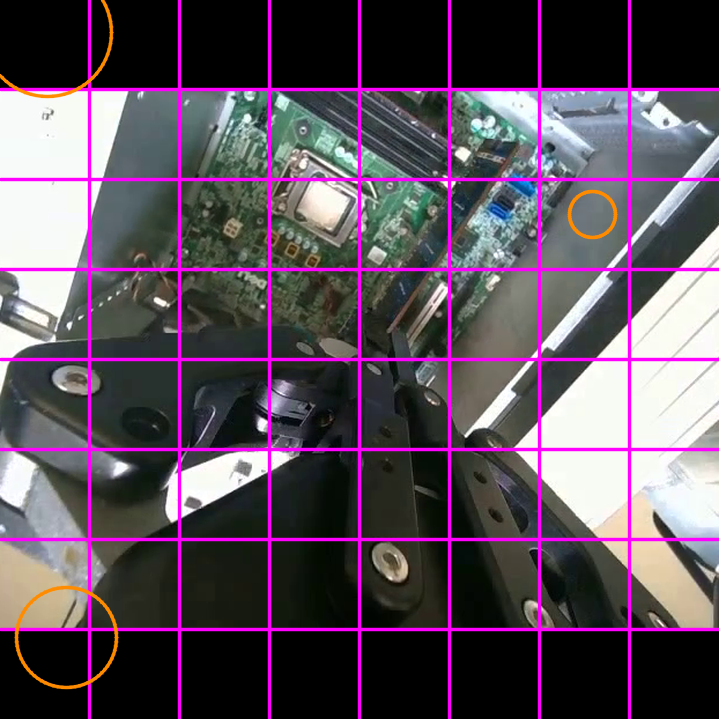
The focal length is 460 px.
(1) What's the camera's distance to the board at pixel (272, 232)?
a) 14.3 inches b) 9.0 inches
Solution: a
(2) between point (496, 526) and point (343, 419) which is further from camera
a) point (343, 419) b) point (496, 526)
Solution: a
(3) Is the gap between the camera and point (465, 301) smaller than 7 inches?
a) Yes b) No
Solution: b
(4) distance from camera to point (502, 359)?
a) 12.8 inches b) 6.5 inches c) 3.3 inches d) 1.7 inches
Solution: a
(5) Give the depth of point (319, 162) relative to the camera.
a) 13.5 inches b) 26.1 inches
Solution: a
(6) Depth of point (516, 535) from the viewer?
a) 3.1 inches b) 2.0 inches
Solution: a
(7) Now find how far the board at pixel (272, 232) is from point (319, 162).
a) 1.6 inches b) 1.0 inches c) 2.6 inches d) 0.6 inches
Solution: c
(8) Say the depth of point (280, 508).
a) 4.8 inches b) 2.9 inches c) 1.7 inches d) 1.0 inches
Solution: b
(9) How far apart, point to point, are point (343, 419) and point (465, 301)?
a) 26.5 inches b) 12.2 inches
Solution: b
